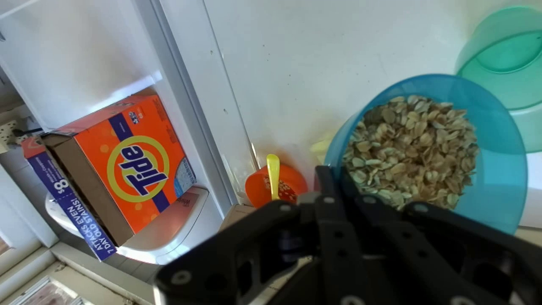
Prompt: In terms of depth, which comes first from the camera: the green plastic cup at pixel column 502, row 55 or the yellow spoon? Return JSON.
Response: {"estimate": "green plastic cup"}

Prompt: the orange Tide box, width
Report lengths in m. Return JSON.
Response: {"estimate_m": 0.248}

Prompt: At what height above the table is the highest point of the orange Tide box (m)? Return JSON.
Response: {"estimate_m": 0.245}

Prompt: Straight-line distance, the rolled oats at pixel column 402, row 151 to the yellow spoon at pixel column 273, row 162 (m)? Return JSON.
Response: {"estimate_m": 0.301}

